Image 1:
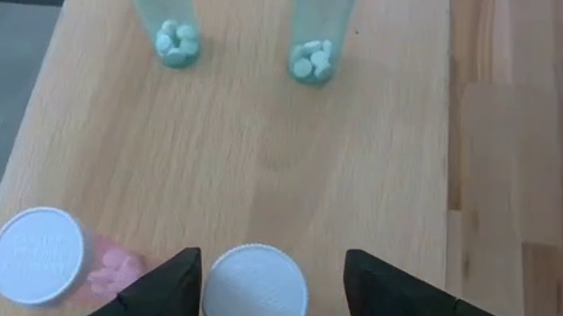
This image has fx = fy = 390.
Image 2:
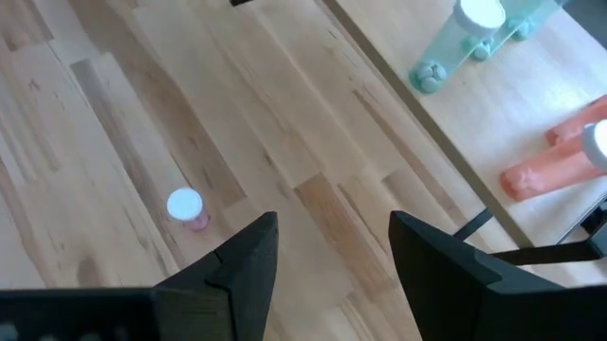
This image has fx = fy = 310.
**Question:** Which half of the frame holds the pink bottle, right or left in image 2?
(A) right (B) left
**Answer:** A

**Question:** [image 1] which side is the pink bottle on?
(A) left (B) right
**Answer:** A

